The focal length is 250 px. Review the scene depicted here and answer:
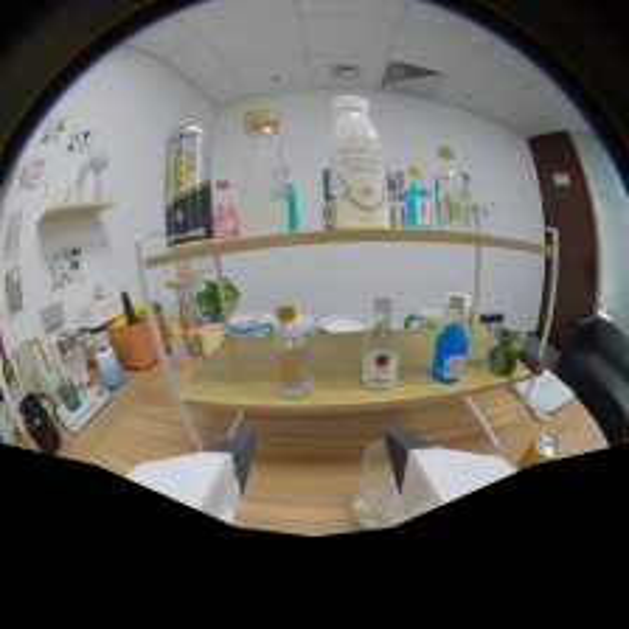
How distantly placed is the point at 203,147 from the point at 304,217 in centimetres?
181.9

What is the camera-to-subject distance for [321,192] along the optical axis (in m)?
1.824

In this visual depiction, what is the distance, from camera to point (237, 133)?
1.659 metres

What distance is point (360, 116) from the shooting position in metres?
0.171

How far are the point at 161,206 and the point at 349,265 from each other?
149.8 cm

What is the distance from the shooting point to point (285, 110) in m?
1.580

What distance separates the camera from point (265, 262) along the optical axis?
2020mm

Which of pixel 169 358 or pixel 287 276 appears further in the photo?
pixel 287 276

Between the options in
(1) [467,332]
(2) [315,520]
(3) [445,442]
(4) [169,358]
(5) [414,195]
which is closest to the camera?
(2) [315,520]

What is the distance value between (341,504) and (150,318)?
329mm

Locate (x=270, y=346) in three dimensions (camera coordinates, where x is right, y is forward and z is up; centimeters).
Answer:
(-7.0, 38.9, -4.9)

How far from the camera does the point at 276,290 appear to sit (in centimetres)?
209.1

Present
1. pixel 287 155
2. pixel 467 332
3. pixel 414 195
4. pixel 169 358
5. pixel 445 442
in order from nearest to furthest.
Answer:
1. pixel 414 195
2. pixel 445 442
3. pixel 467 332
4. pixel 169 358
5. pixel 287 155

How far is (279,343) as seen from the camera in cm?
24.4

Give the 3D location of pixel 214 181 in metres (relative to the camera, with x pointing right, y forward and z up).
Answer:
(-0.886, 1.807, 1.201)

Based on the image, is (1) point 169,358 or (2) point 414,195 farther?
(1) point 169,358

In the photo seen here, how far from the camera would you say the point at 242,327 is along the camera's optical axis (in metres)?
0.636

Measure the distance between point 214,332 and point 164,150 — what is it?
1.344m

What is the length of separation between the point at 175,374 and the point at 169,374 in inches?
17.51

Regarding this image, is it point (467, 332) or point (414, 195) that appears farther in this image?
point (467, 332)

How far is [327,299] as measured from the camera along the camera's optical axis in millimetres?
2096

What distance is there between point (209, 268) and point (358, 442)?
1583 millimetres

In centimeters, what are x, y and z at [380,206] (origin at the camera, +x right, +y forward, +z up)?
(5.8, 19.6, 9.7)
